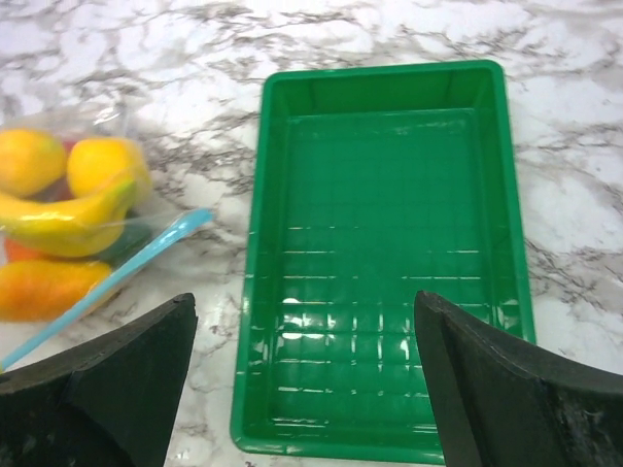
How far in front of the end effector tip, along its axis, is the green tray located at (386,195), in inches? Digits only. 9.7
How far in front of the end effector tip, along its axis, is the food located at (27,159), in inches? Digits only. 8.4
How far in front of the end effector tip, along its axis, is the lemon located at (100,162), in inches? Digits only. 8.7
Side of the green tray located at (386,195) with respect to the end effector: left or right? right
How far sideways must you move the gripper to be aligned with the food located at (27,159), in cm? 25.8 to the left
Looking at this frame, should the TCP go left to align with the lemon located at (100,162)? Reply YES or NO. YES
